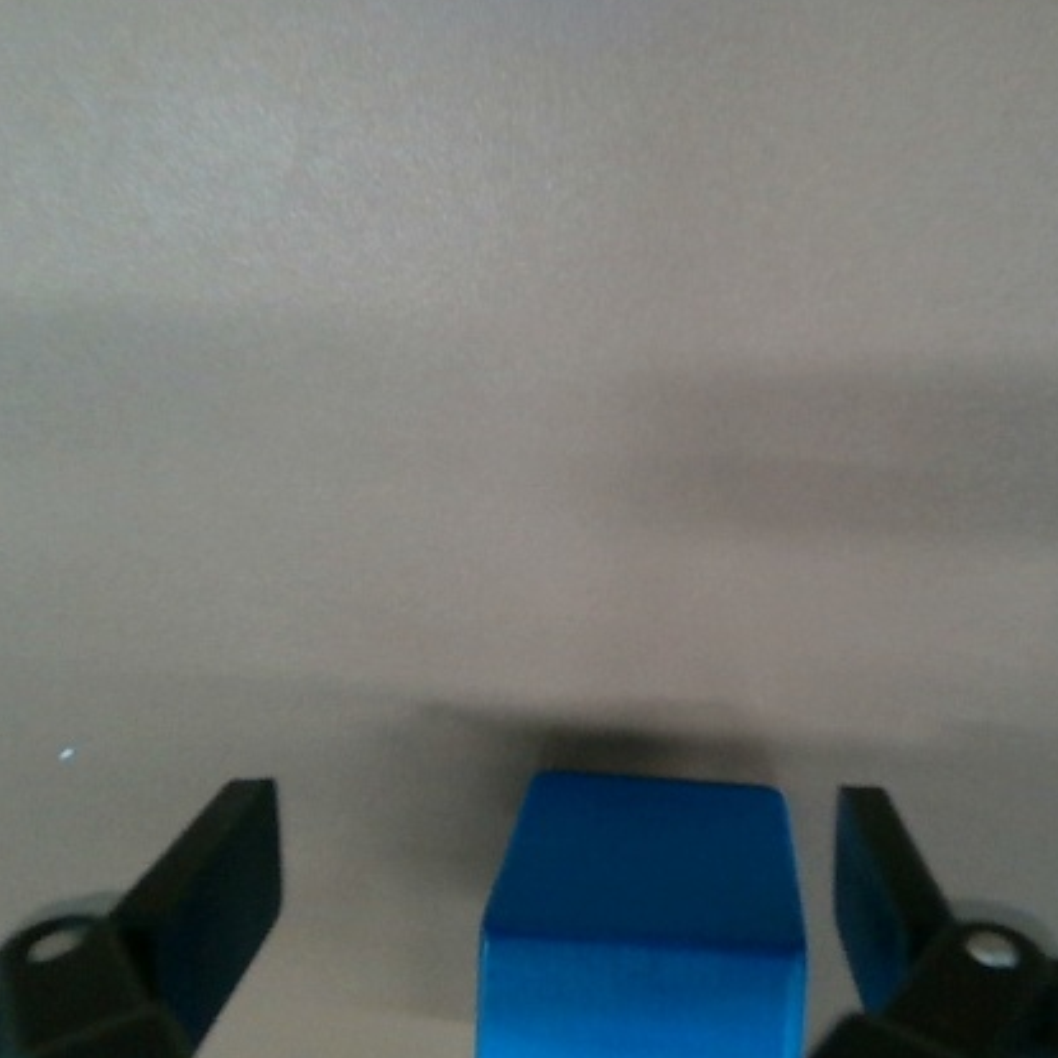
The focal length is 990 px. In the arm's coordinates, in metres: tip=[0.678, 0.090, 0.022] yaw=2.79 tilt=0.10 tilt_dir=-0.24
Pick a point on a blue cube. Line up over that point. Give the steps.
Blue cube: pixel (641, 911)
Spot straight below the gripper: (573, 798)
Gap right in the picture ≈ 0.013 m
Gap up in the picture ≈ -0.006 m
Picture right, in the arm's axes = (cos(yaw), sin(yaw)) = (cos(2.79), sin(2.79)) = (-0.939, 0.344)
Picture up, in the arm's axes = (-sin(yaw), cos(yaw)) = (-0.344, -0.939)
Move = gap right × picture right + gap up × picture up = 0.013 × (-0.939, 0.344) + (-0.006) × (-0.344, -0.939) = (-0.010, 0.010) m
Goal = tip + move = (0.678, 0.090) + (-0.010, 0.010) = (0.668, 0.100) m
Length of the move = √((-0.010)² + 0.010²) = 0.014 m
Already lined up (within 0.02 m)? 0.014 < 0.02, so yes
